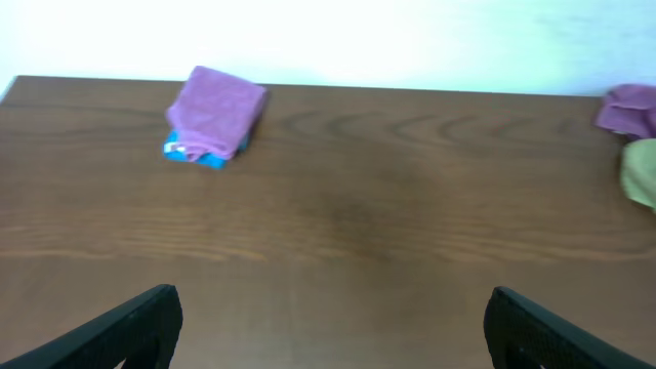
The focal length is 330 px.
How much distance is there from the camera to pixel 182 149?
52.3 centimetres

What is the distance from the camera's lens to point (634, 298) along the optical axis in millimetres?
485

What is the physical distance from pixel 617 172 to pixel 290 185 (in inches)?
23.11

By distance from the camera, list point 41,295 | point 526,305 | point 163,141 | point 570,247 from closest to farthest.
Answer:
point 526,305 < point 41,295 < point 570,247 < point 163,141

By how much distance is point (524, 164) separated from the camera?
595mm

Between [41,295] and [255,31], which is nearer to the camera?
[41,295]

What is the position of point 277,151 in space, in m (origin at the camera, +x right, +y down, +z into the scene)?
(-0.093, -0.059, 0.582)

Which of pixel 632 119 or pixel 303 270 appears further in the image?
pixel 632 119

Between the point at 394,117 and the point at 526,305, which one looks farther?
the point at 394,117

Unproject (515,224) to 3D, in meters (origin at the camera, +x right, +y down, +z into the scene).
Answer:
(0.298, 0.065, 0.535)

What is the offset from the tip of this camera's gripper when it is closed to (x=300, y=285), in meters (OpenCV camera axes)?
(-0.041, 0.109, 0.377)

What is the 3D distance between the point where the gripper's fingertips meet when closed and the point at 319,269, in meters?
0.400

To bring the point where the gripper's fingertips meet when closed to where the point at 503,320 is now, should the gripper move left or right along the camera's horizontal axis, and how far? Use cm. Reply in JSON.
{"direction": "right", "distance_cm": 4.6}

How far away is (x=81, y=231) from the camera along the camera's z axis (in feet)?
1.619

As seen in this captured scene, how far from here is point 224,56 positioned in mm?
641

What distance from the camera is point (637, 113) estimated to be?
25.16 inches

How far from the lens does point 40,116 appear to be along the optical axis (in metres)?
0.593

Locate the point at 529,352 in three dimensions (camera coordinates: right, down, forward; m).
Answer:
(0.046, 0.039, 0.076)

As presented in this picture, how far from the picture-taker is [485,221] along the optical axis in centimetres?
53.5

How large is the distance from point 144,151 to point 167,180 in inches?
3.09

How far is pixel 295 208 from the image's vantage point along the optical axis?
530mm

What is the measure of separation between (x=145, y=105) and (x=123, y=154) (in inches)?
4.36

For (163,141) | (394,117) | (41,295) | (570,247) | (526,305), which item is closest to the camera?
(526,305)

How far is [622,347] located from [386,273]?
33.2 cm

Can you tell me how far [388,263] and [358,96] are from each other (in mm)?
333

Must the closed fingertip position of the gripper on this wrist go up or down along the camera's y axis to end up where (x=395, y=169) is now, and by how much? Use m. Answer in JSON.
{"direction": "up", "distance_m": 0.060}

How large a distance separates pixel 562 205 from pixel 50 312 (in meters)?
0.784
